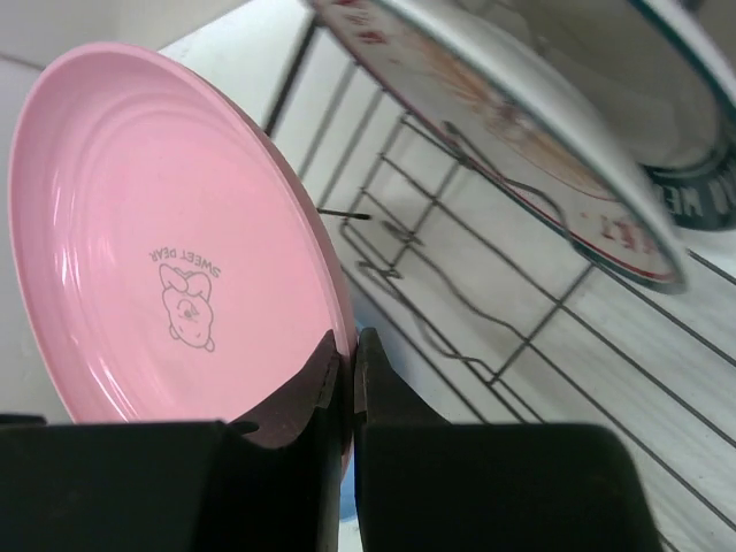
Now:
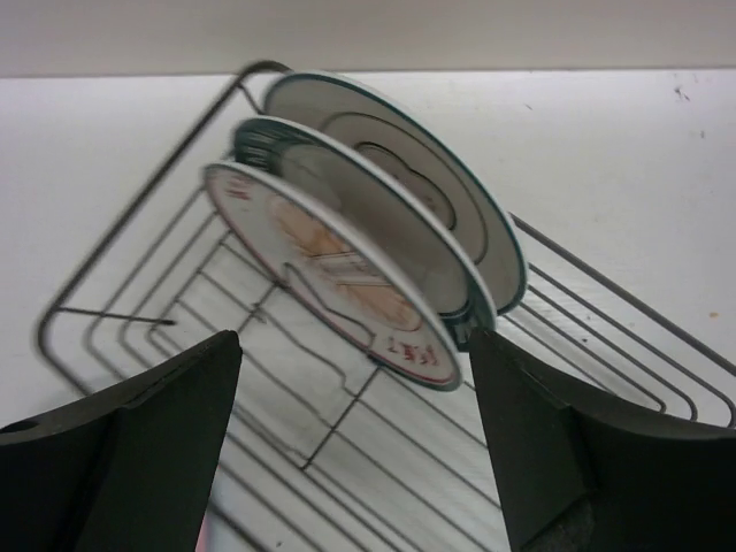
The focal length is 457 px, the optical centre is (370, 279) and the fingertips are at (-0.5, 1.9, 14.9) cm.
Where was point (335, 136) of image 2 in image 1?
out of view
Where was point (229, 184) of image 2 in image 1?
[350, 21]
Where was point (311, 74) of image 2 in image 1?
out of view
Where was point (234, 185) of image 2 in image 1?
[356, 22]
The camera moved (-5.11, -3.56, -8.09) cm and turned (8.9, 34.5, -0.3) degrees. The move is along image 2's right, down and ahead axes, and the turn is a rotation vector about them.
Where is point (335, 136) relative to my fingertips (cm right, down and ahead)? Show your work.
In image 1: out of view, so can't triangulate
Depth: about 24.5 cm
Right of the camera = (x - centre x) * depth / focal length = (335 - 370) * 24.5 / 457 = -1.9 cm
Down from the camera = (y - centre y) * depth / focal length = (136 - 279) * 24.5 / 457 = -7.7 cm
From the fingertips = (right, down, depth) - fingertips = (-1.9, -7.7, 24.5) - (-0.5, 1.9, 14.9) = (-1.4, -9.6, 9.6) cm
Between the fingers? no
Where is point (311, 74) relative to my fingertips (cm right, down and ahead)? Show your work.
In image 1: out of view, so can't triangulate
Depth: about 21.3 cm
Right of the camera: about -2.8 cm
Down from the camera: about -9.7 cm
From the fingertips = (right, down, depth) - fingertips = (-2.8, -9.7, 21.3) - (-0.5, 1.9, 14.9) = (-2.3, -11.6, 6.4) cm
Between the fingers? no
